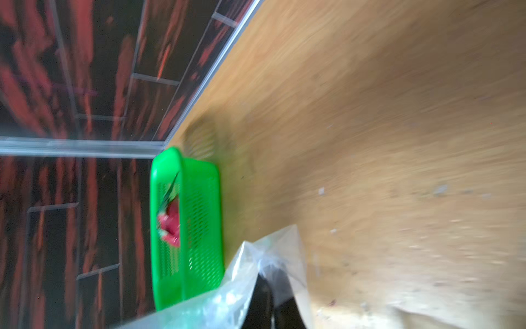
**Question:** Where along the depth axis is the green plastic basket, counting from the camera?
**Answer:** about 13.4 inches

